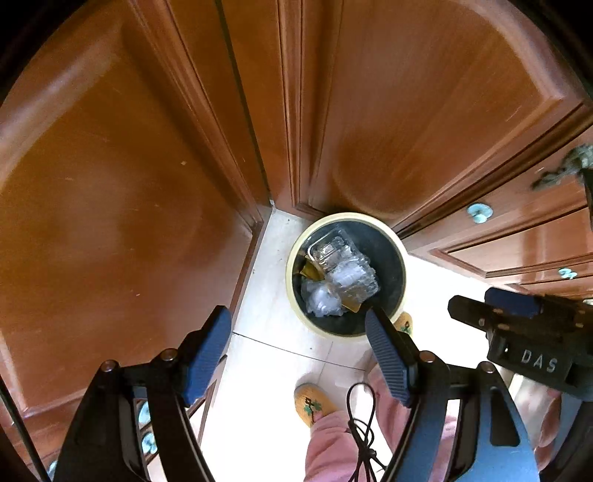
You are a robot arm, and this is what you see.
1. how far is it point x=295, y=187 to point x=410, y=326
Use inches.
19.6 inches
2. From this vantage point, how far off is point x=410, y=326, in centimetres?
58.0 centimetres
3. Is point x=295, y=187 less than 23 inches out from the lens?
Yep
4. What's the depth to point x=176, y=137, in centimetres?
14.9 centimetres
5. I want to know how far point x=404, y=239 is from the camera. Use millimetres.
461 millimetres
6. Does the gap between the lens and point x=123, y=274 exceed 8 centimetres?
Yep
